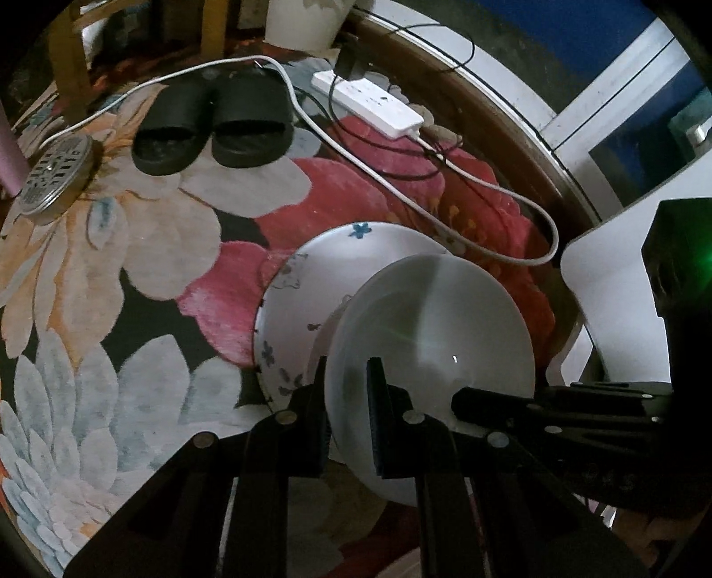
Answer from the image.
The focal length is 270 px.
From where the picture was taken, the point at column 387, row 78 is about 43.3 centimetres away.
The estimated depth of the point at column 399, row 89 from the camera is 42.9 centimetres.
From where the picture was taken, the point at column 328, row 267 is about 21.1 centimetres away.
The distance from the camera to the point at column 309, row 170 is 28.8 centimetres.
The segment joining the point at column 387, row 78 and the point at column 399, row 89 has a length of 4.3 centimetres.
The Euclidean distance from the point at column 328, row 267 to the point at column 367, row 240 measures 3.8 centimetres.
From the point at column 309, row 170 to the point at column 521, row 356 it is 28.0 centimetres.
